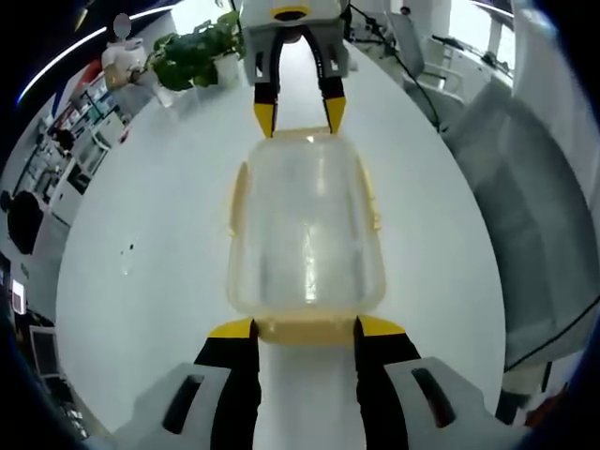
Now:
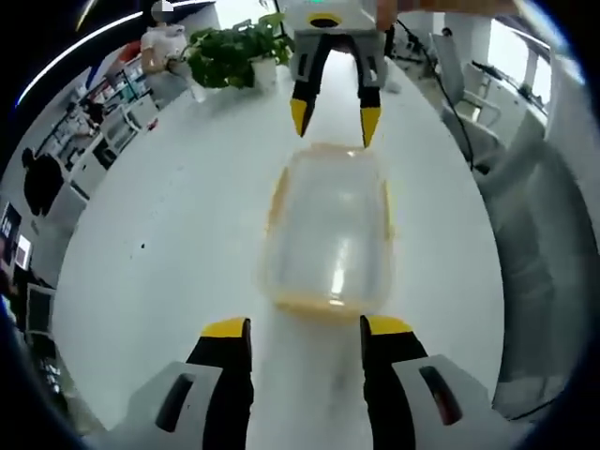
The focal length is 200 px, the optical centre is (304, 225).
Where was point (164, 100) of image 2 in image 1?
[130, 115]
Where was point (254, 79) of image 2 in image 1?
[218, 76]
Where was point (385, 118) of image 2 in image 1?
[347, 95]
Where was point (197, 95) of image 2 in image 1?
[164, 100]
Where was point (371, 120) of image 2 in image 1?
moved
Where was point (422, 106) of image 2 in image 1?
[382, 80]
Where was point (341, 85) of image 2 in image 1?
[302, 71]
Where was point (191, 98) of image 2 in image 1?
[159, 105]
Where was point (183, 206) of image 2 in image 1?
[165, 203]
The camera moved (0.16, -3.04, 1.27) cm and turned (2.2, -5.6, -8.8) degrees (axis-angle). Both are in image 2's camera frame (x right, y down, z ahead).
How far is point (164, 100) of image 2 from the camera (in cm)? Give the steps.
In image 1: (130, 115)
Lens distortion: too large to triangulate
Depth by eye ~ 112.8 cm
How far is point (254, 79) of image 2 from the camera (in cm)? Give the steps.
In image 1: (218, 76)
Lens distortion: too large to triangulate
Depth by eye ~ 46.8 cm
